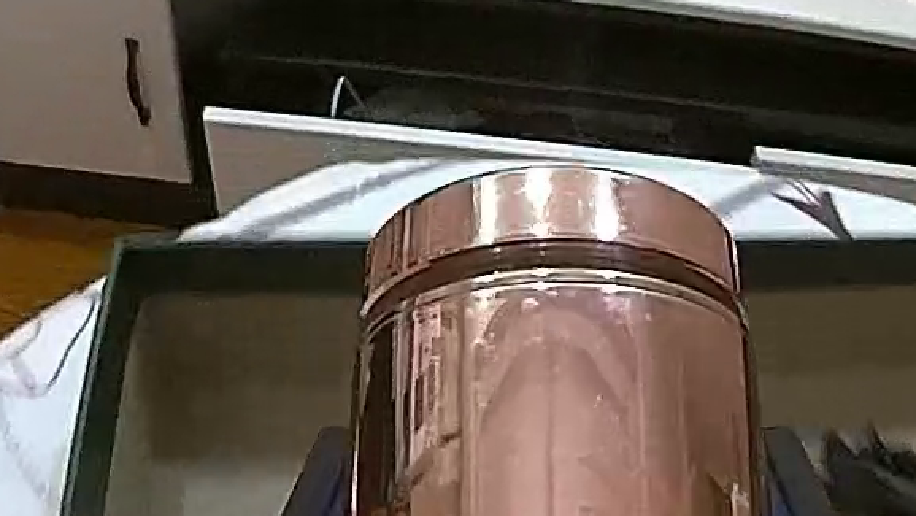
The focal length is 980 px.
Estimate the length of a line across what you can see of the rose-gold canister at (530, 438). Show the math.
True size ≈ 4.1 cm
Edges: (354, 438), (756, 438)
Size in pixels = 756 - 354 = 402 px
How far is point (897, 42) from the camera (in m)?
0.979
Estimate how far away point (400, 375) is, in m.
0.096
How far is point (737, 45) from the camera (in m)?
1.019
